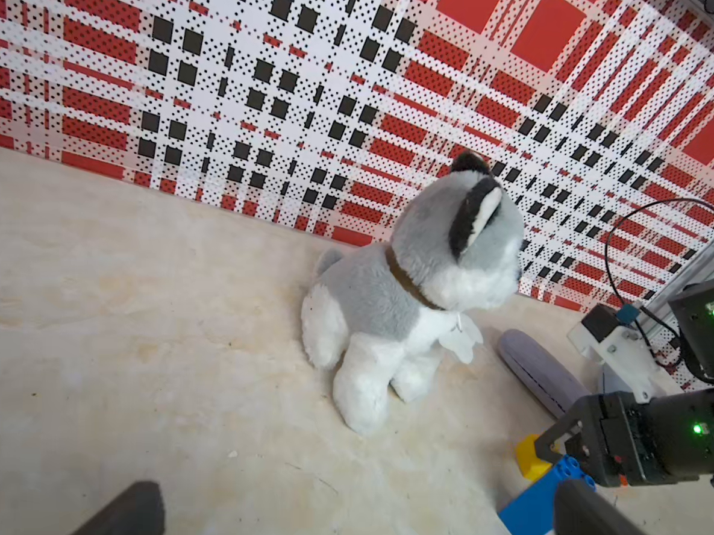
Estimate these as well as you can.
Question: Reading the photo as a north-up map, which of the long blue brick @ x=529, y=511 or the plush husky would you reach first when walking in from its southern edge?
[A] the plush husky
[B] the long blue brick
Answer: B

Question: After rotating the photo 90 degrees counterclockwise, is the long blue brick @ x=529, y=511 lower or higher than the plush husky?
[A] higher
[B] lower
Answer: A

Question: Suppose the long blue brick @ x=529, y=511 stays put and the gripper edges left from the camera's view. Does the gap between them shrink?
[A] yes
[B] no
Answer: B

Question: To widen the gap between the small yellow brick @ x=534, y=457 and the plush husky by moving only the small yellow brick @ x=534, y=457, should it be shoved left or right in the image?
[A] left
[B] right
Answer: B

Question: Treating the image as a 2D array with row 0 at the bottom, is the plush husky in a lower-numbered row than the small yellow brick @ x=534, y=457?
[A] no
[B] yes
Answer: A

